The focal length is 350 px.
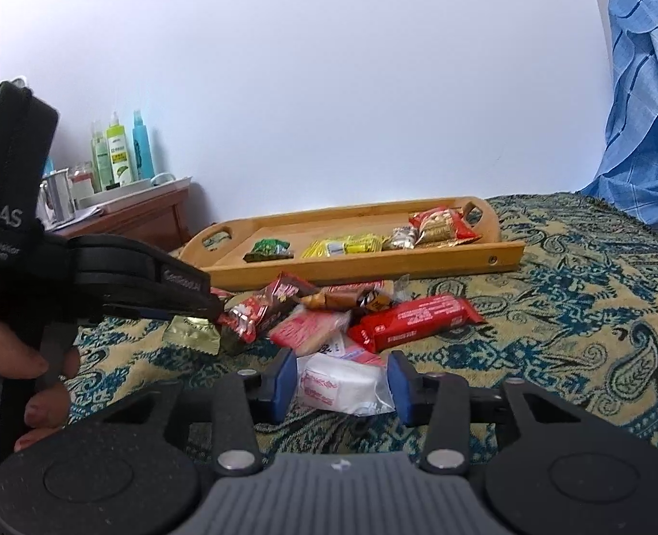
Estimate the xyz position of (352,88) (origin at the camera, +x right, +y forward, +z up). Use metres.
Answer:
(0.048, 0.690, 0.377)

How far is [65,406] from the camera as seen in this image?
12.3cm

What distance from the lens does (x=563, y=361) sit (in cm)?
18.3

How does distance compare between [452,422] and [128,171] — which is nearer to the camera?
[452,422]

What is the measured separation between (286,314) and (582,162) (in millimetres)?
771

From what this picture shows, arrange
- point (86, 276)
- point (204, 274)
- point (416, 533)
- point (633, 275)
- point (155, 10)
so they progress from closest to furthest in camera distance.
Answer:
1. point (416, 533)
2. point (86, 276)
3. point (204, 274)
4. point (633, 275)
5. point (155, 10)

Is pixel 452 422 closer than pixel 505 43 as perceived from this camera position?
Yes

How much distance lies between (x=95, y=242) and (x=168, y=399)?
0.078 meters

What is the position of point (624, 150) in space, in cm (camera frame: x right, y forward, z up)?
(63.6, 55.1, 25.6)

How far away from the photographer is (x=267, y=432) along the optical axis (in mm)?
178

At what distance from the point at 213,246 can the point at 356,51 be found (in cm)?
49.4

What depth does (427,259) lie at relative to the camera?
0.307 meters

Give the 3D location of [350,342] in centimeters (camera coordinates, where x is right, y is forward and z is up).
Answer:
(1.3, 22.4, -4.7)

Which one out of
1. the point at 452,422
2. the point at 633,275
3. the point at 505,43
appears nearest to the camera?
the point at 452,422

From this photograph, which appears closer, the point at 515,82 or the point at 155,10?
the point at 515,82

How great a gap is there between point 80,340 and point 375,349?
1.054 ft

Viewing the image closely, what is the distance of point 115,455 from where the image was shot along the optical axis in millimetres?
52

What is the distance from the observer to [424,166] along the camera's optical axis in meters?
0.723

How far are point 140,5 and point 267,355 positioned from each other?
0.992 m

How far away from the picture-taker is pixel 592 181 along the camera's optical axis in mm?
652

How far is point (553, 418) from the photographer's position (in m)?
0.068

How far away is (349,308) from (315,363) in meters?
0.095

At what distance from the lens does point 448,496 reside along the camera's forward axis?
0.046 m
